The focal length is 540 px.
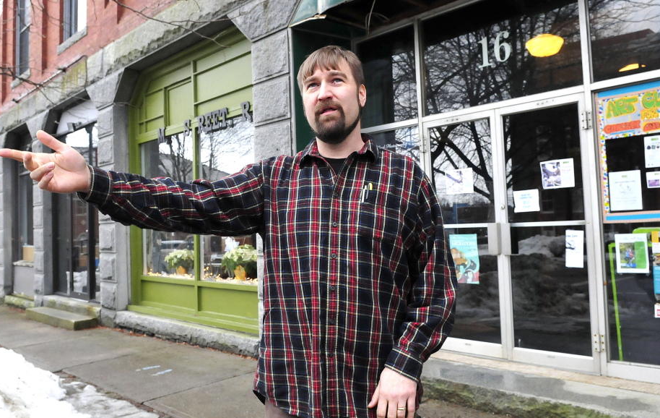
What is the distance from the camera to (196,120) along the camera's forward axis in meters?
8.00

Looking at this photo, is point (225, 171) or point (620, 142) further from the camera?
point (225, 171)

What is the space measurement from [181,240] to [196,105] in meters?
2.11

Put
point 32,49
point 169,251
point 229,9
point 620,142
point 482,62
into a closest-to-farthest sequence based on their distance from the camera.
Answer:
point 620,142, point 482,62, point 229,9, point 169,251, point 32,49

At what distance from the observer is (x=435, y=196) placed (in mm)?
2067

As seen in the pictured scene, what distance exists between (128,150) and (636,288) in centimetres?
783

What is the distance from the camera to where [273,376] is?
1973mm

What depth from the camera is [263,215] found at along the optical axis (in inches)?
85.4

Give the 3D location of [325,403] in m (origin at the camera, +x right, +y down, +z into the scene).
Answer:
(-0.02, 0.66, 1.85)

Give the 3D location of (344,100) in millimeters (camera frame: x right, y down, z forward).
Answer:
(55, -400, 2017)

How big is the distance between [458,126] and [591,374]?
106 inches

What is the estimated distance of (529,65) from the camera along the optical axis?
17.2 feet

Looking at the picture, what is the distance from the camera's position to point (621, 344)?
183 inches

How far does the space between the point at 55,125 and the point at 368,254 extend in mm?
11430

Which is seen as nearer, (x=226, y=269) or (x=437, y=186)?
(x=437, y=186)

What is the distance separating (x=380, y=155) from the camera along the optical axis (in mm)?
2097

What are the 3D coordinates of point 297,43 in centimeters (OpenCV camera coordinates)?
(-38, -190, 625)

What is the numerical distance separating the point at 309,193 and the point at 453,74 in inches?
168

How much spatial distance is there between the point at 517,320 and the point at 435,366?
2.98 ft

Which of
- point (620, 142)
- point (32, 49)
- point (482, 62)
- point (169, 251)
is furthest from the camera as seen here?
point (32, 49)

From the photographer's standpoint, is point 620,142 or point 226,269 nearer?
point 620,142

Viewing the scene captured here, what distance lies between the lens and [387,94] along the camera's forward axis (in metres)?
6.39

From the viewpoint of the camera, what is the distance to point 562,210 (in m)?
5.02
